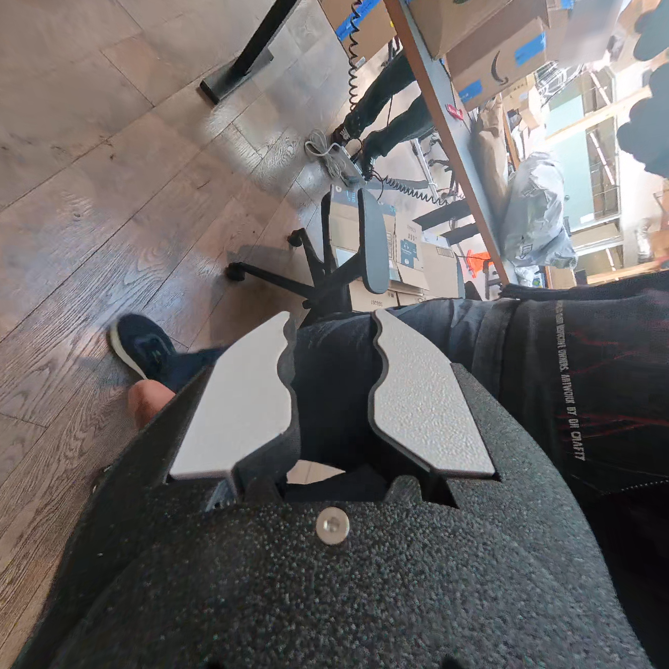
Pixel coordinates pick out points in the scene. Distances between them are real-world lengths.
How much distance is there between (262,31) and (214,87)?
0.281 meters

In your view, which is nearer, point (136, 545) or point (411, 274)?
point (136, 545)

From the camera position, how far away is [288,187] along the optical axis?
1.347m

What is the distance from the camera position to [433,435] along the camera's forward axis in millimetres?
70

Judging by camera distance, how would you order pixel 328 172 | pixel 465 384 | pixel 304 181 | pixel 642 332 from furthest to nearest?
pixel 328 172
pixel 304 181
pixel 642 332
pixel 465 384

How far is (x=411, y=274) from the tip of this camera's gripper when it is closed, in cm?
82.4

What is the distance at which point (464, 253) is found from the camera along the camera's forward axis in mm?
3562

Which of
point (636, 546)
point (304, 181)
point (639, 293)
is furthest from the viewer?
point (304, 181)

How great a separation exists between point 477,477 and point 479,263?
165.04 inches

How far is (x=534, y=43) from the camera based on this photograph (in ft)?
2.932

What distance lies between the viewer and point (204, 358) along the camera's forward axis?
0.691 m

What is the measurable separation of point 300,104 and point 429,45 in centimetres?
93.8

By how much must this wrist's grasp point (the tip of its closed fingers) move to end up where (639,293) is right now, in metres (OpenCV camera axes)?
(0.298, -0.030, 0.130)

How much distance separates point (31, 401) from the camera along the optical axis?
24.47 inches

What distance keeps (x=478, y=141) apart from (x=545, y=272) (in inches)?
112.33

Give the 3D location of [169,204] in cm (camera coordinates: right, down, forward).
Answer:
(-53.8, -42.5, 91.4)

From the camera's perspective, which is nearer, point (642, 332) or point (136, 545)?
point (136, 545)

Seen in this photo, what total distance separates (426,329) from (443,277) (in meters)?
0.750

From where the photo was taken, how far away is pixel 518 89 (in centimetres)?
219.8

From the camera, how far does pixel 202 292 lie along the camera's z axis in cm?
95.1

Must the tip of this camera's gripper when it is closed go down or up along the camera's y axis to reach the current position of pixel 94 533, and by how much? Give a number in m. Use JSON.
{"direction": "down", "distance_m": 0.047}

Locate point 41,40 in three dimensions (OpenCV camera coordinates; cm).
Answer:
(-76.7, -77.1, 73.6)

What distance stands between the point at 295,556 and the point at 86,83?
1265mm

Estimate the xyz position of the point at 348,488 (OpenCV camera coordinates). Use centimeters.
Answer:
(1.6, 17.5, 31.9)

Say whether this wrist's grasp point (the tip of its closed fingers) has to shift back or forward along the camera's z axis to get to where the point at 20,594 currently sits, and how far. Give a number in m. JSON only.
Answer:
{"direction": "forward", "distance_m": 0.426}

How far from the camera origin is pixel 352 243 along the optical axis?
78.5 cm

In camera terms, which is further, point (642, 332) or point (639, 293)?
point (639, 293)
